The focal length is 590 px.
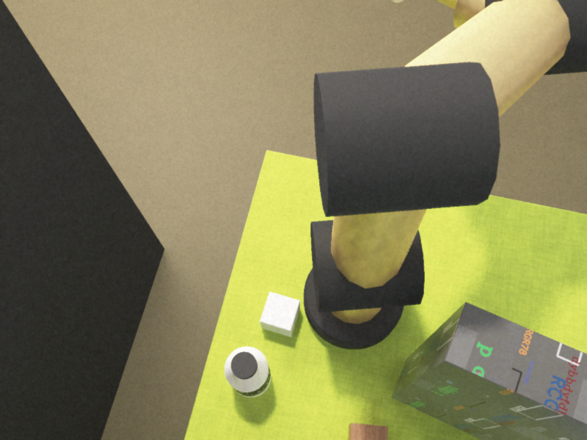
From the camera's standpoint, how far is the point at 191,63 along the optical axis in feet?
5.913

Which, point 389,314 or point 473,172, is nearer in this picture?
point 473,172

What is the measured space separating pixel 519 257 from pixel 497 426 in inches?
11.36

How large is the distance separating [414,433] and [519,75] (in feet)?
1.565

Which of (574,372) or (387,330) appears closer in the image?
(574,372)

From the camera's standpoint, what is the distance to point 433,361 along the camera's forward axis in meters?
0.534

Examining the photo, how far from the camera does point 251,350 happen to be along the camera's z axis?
70.3 cm

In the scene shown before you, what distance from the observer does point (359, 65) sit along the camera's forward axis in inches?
70.50

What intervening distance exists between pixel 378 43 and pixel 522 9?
139.1 cm

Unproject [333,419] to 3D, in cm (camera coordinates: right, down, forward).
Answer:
(5.1, 25.5, 75.0)

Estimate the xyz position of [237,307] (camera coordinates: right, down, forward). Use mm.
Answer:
(-77, 120, 806)

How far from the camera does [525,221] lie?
0.848 meters

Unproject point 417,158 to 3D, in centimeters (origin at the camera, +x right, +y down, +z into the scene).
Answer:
(7.9, -3.9, 37.3)

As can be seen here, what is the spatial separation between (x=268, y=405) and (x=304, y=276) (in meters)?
0.180

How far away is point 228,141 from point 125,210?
0.524 metres

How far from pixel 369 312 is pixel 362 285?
12.0 centimetres

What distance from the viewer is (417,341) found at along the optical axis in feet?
2.577

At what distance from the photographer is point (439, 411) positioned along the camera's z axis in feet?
2.269

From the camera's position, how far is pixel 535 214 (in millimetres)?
852

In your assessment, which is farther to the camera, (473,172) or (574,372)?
(574,372)

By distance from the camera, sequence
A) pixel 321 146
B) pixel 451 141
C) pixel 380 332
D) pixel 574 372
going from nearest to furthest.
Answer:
1. pixel 451 141
2. pixel 321 146
3. pixel 574 372
4. pixel 380 332

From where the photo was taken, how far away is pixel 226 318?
801 millimetres

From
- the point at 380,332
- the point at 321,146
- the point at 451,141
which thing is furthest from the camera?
the point at 380,332
